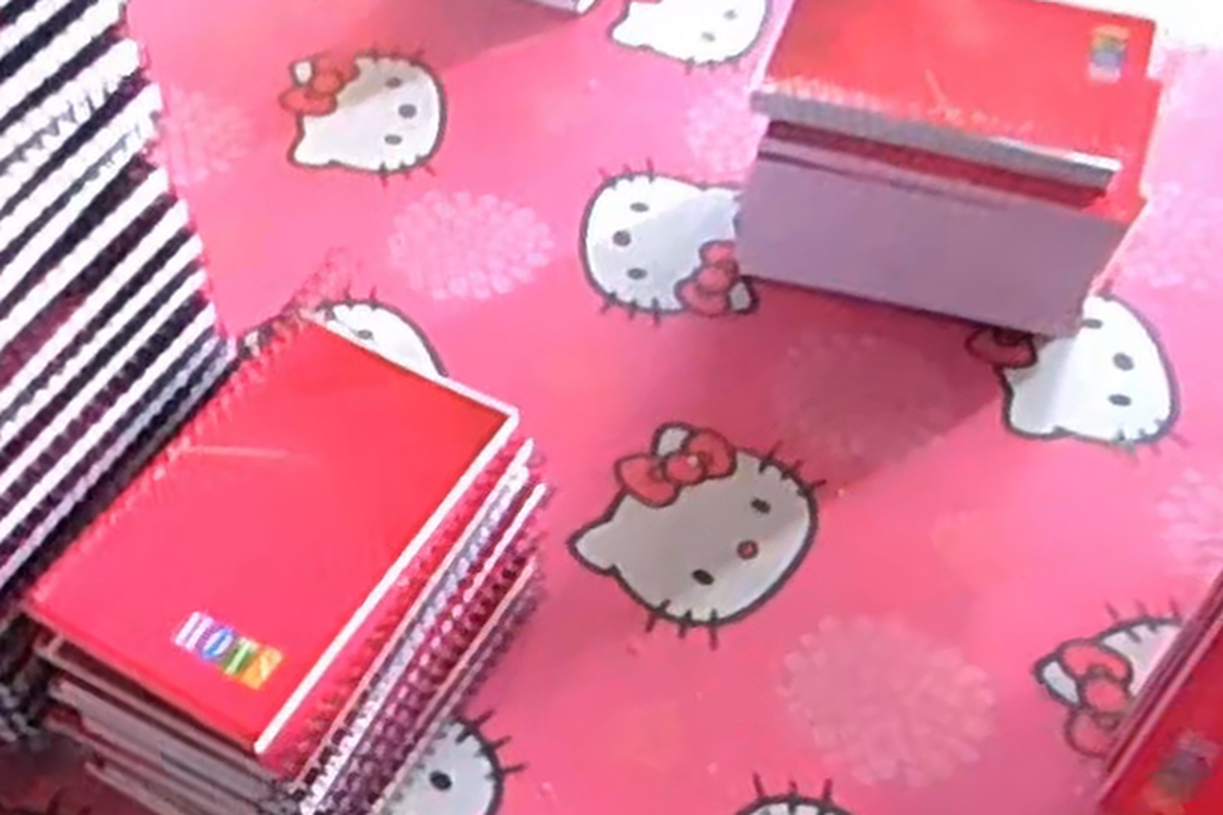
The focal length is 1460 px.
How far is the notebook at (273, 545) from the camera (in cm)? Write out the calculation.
Endpoints: (386, 357), (151, 701)
Real span ≈ 12.0 cm
Apparent span = √((386 − 151)² + (701 − 357)²) = 417 px
Distance = focal length × real span / apparent span = 1460 × 12.0 / 417 = 42.0 cm
